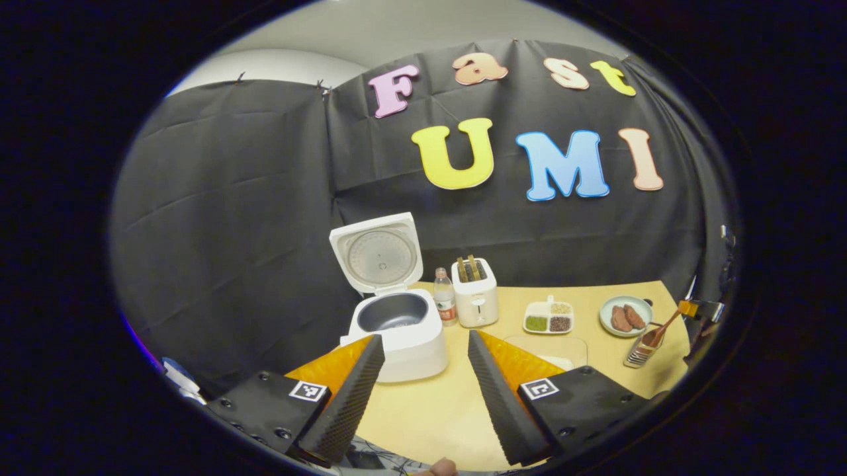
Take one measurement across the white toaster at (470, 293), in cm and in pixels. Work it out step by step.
Actual size ≈ 12.6 cm
Edges: (455, 296), (496, 289)
Size in pixels = sqrt((496 - 455)^2 + (296 - 289)^2) = 42 px
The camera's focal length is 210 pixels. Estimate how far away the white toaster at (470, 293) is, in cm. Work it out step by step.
Depth = focal length * actual size / size in pixels = 210 * 12.6 / 42 = 63.0 cm
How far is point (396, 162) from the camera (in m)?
0.934
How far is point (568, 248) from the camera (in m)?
0.748
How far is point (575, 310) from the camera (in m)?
0.562
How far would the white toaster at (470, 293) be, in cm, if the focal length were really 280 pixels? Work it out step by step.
Depth = focal length * actual size / size in pixels = 280 * 12.6 / 42 = 84.0 cm
